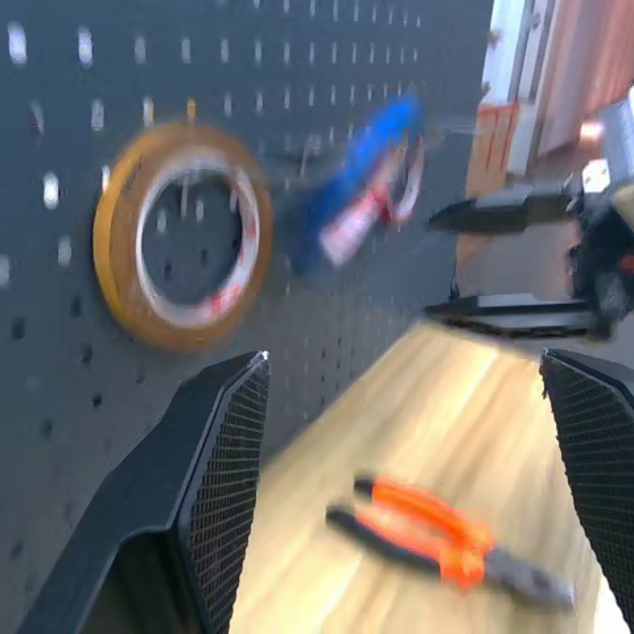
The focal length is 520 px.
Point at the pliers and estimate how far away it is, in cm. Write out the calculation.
Location: (464, 554)
Edges: (440, 577), (468, 521)
Apparent size = √((468 − 440)² + (577 − 521)²) = 63 px
Actual size ≈ 3.8 cm
Depth = focal length × actual size / apparent size = 520 × 3.8 / 63 = 31.4 cm
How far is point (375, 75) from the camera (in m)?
0.34
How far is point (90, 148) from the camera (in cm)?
18.4
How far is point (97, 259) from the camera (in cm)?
19.5
